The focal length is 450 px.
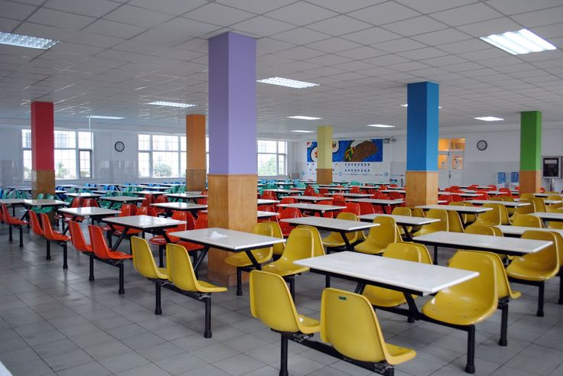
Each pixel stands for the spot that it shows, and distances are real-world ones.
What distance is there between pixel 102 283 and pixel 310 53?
3.45 metres

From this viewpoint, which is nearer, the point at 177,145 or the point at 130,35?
the point at 130,35

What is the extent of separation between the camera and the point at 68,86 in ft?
24.3

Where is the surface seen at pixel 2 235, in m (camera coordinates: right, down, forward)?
(-4.84, 0.82, 7.74)

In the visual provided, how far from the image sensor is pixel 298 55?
17.5 ft

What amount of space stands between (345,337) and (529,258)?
259 cm

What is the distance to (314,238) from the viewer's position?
3.84 meters

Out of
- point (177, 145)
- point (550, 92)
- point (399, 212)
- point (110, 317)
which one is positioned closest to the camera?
point (110, 317)

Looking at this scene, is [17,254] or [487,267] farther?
[17,254]

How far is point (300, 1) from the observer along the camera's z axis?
11.8 feet

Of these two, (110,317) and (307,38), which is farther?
(307,38)

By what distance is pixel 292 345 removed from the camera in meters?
3.09

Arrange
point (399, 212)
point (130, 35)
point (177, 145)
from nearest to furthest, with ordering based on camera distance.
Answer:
point (130, 35), point (399, 212), point (177, 145)

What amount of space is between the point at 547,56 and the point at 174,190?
8.70 m

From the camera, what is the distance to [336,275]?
2.63 meters

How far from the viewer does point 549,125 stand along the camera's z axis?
1269 centimetres

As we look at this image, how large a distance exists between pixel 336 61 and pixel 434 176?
2833 millimetres

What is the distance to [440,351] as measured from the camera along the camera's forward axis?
9.81 feet

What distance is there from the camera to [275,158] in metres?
20.1

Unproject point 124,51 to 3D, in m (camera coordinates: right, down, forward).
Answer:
(-1.83, -1.59, 5.20)

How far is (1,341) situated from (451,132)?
46.5 ft

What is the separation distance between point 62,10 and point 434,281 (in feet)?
12.1

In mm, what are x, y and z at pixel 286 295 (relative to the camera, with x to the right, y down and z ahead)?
(25, 544, 2260)
